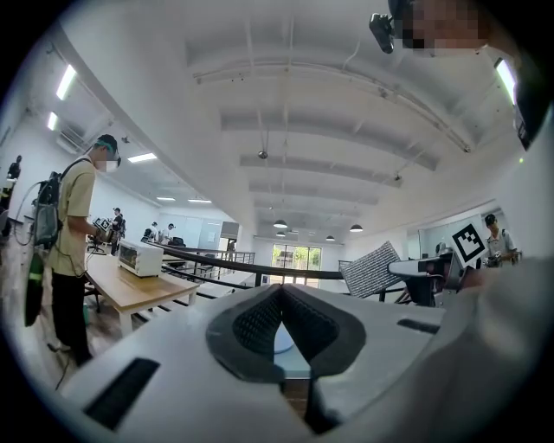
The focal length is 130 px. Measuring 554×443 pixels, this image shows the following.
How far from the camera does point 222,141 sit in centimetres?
261.2

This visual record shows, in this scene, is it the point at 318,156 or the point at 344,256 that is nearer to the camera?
the point at 318,156

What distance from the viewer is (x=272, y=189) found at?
5.175 m

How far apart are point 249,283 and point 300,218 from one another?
14.265ft

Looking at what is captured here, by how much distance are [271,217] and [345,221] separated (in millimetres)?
4278

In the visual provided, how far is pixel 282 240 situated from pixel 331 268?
336.0cm

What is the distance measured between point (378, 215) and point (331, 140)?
195.94 inches

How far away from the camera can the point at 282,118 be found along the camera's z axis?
7.616ft

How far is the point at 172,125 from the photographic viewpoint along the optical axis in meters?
1.244

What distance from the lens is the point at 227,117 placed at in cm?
230.2

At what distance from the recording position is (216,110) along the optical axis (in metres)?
2.048

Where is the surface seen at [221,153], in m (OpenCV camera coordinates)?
(-1.346, -1.581, 2.727)

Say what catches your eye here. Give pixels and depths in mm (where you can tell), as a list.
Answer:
- scrubber [371, 270]: 233 mm
- plate [279, 340]

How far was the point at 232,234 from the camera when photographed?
556.0 centimetres

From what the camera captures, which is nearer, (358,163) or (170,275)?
(170,275)

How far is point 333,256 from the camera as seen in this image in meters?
7.374

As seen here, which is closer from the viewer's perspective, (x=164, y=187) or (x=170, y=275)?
(x=170, y=275)

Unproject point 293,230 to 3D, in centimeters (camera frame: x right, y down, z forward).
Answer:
(82.1, 55.6, 743.4)
